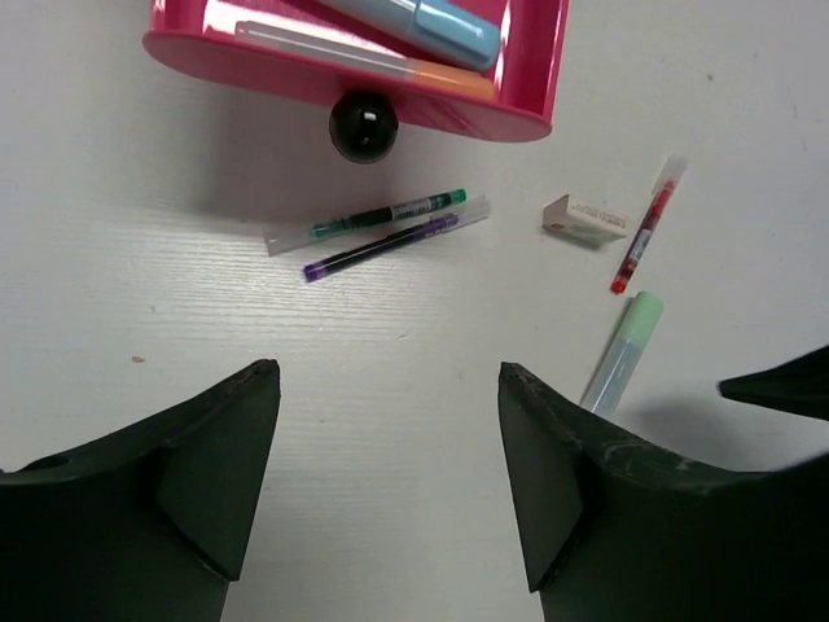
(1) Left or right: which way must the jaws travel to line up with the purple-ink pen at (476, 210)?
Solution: Right.
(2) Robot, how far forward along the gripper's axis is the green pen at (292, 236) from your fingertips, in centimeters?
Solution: The green pen at (292, 236): 16.0 cm.
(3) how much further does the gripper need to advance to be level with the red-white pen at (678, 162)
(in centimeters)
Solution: Close to 30.0 cm.
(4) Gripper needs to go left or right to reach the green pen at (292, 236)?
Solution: Left, that's it.
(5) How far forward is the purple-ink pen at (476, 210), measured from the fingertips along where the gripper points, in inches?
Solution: Looks like 8.1 in.
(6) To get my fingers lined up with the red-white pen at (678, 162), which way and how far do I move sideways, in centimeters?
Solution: My estimate is 24.0 cm right.
